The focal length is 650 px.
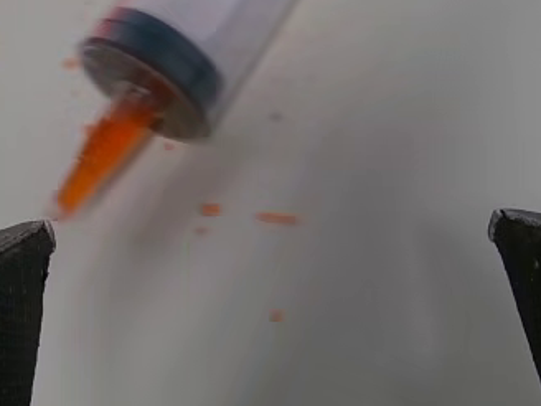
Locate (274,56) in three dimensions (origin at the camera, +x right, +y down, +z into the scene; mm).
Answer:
(1, -39, 174)

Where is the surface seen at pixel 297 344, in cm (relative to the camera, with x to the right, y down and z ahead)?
(0.6, 3.1, 14.6)

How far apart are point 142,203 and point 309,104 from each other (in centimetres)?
4.9

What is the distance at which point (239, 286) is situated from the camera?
15.3cm

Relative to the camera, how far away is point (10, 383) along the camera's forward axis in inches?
3.04

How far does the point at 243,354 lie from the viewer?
5.75 inches

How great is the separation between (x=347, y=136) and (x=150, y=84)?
4.9 centimetres

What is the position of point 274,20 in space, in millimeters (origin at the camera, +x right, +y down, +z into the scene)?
(1, -47, 170)

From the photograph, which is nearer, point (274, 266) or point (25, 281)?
point (25, 281)

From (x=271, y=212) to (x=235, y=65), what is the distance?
3.8 centimetres

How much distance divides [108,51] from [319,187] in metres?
0.060

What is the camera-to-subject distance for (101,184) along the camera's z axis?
0.547ft

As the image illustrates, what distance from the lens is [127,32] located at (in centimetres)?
14.8

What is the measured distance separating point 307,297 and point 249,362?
20 millimetres

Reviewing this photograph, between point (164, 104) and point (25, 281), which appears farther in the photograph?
point (164, 104)

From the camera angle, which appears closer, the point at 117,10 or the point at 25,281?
the point at 25,281

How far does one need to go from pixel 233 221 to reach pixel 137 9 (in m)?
0.056

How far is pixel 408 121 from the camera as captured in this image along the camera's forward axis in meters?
0.162

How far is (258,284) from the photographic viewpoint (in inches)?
6.00

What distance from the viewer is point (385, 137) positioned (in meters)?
0.161

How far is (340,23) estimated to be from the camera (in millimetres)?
175
